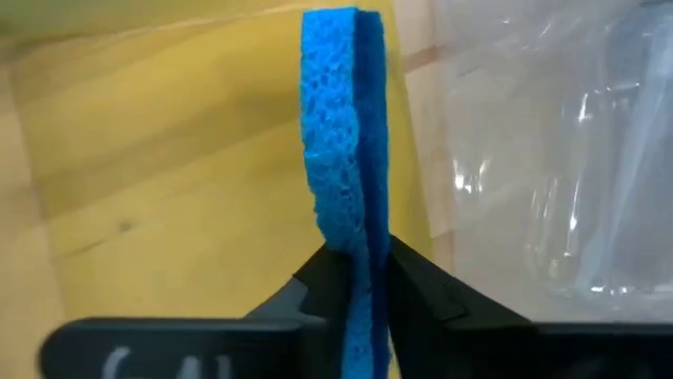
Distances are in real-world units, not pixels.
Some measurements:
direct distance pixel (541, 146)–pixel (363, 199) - 5.9 in
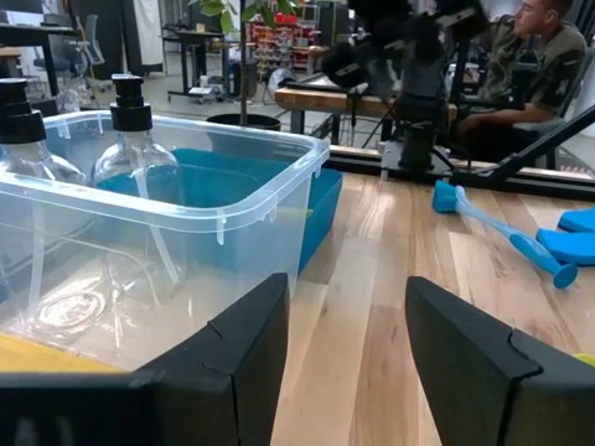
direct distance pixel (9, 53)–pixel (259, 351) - 127.9 in
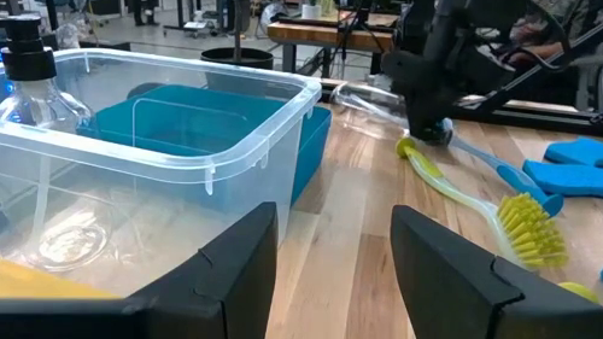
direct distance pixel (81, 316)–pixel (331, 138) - 21.2 in
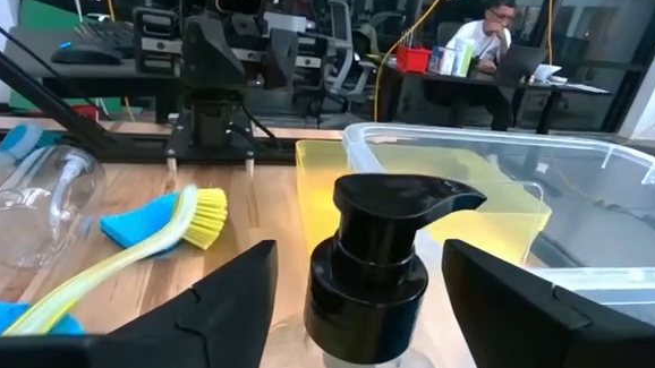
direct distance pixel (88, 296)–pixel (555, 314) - 13.0 in
